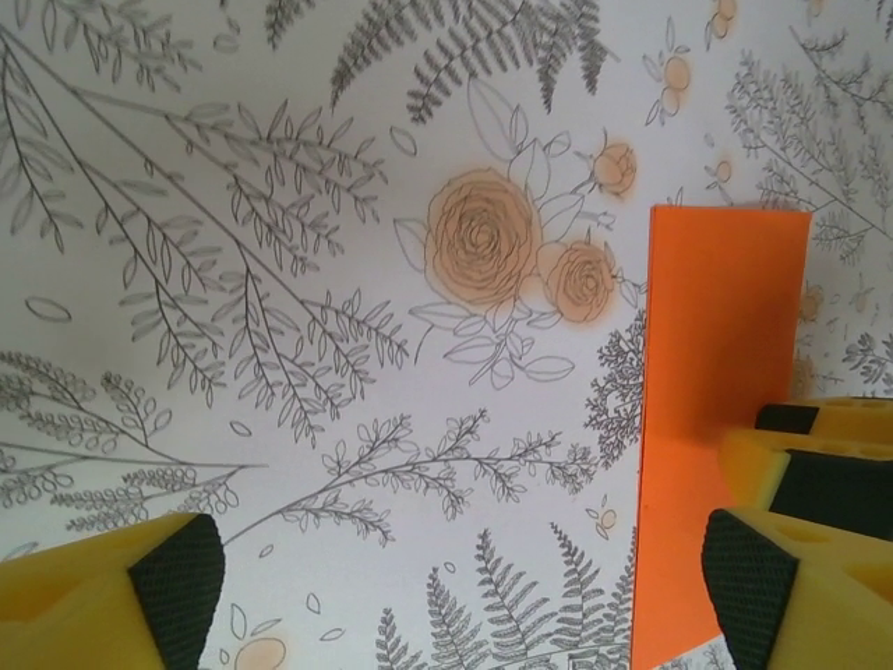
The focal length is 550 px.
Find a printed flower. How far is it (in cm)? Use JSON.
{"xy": [484, 229], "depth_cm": 16.0}
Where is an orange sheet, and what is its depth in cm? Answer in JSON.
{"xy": [723, 265], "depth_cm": 21.7}
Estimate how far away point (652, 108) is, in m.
0.187
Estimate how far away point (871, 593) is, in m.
0.062
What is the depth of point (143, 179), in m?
0.116
